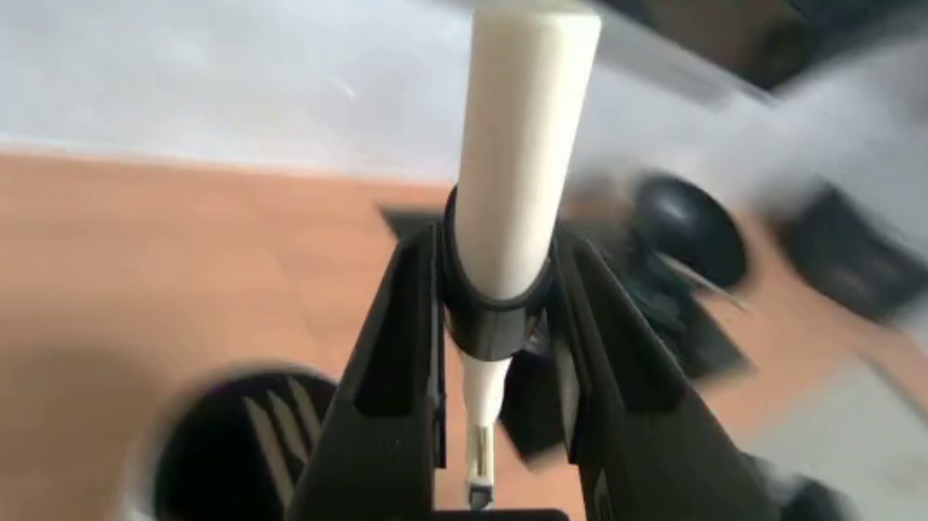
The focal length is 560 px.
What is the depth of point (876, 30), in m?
0.846
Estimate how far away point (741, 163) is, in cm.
134.7
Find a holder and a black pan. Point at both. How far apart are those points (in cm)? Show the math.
Holder: pixel (222, 475), depth ≈ 27.5 cm
Black pan: pixel (688, 231), depth ≈ 107.6 cm
Gap across the image ≈ 59.8 cm
Depth gap = 107.6 - 27.5 = 80.1 cm
Straight-line distance = sqrt(gap across the image^2 + depth gap^2) = sqrt(59.8^2 + 80.1^2) = 100.0 cm
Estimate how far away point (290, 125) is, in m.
0.696
